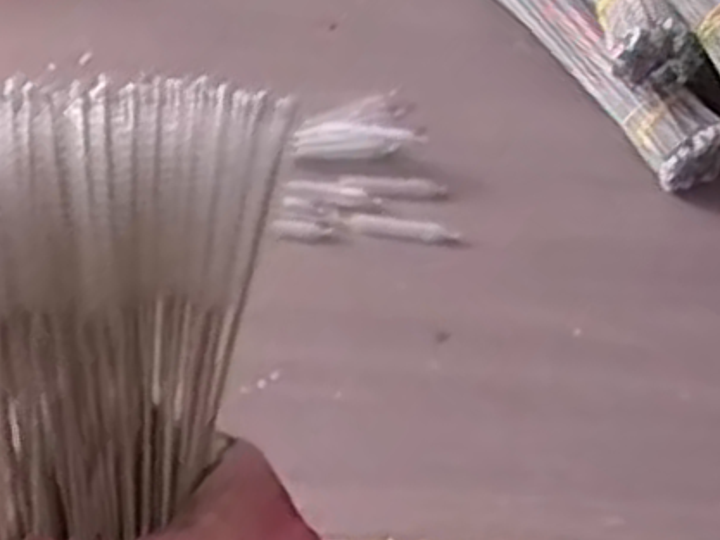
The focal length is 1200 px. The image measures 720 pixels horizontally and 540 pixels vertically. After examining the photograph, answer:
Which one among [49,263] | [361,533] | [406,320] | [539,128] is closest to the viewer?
[49,263]

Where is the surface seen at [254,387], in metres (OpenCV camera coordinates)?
(-0.048, 0.053, 0.564)

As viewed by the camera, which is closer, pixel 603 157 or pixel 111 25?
pixel 603 157

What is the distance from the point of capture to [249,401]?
22.07 inches

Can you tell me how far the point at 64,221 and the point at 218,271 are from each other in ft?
0.135

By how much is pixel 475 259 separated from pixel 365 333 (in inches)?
2.78

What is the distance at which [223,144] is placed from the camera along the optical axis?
312mm

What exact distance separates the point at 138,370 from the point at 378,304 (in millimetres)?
283

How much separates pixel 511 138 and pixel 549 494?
0.209 metres

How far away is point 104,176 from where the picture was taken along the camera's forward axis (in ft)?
1.021

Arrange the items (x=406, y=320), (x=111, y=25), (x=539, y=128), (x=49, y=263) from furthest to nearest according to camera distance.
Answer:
(x=111, y=25)
(x=539, y=128)
(x=406, y=320)
(x=49, y=263)

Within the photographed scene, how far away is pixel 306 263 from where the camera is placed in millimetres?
599

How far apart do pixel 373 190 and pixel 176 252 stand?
12.40 inches

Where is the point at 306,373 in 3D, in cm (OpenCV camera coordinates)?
(-2.5, 4.8, 57.4)

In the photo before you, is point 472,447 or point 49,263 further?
point 472,447

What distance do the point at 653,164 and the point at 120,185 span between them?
0.378 m

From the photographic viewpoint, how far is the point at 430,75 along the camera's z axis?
2.224 feet

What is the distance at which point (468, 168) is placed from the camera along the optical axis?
2.114ft

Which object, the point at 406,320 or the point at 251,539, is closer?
the point at 251,539

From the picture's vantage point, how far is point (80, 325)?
0.318 meters

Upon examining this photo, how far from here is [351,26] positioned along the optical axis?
70.6 cm

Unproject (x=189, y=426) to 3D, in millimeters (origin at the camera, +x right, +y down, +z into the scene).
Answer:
(-45, 41, 325)

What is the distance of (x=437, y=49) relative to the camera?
27.29 inches
